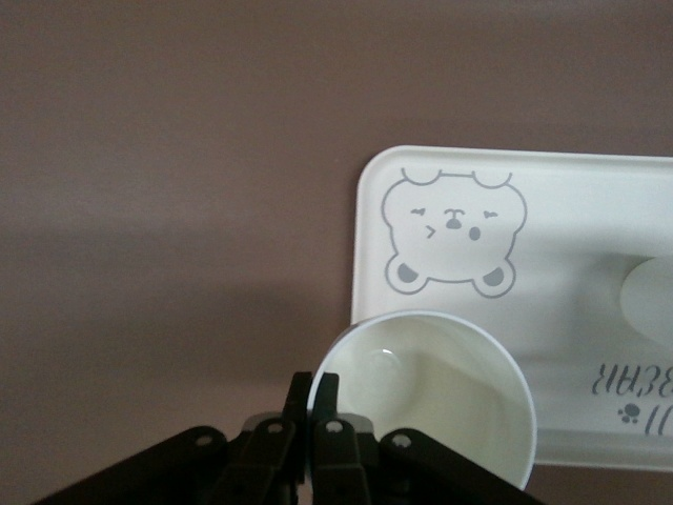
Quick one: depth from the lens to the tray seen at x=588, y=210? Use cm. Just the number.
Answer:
28.7
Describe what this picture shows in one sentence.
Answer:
A black gripper is at the rim of an empty white cup, beside a white tray decorated with a grey cartoon bear face on a brown surface.
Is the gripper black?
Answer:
Yes, it's black.
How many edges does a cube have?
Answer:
Twelve edges.
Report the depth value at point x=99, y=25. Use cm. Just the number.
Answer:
28.9
